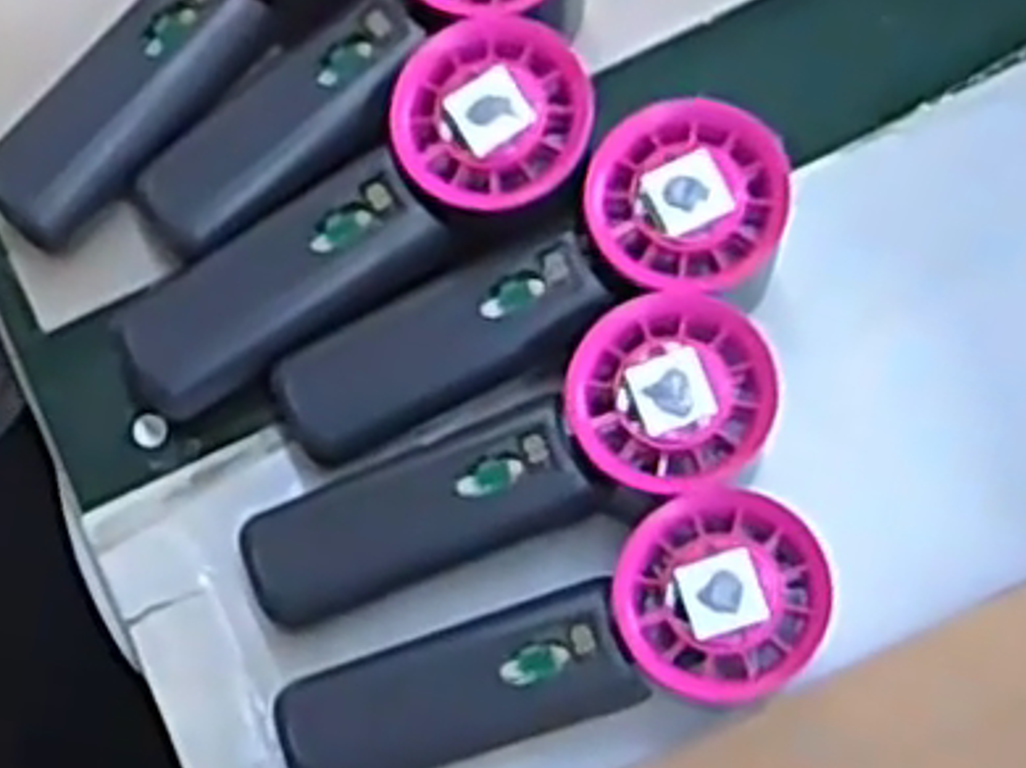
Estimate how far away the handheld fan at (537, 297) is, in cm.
47.3
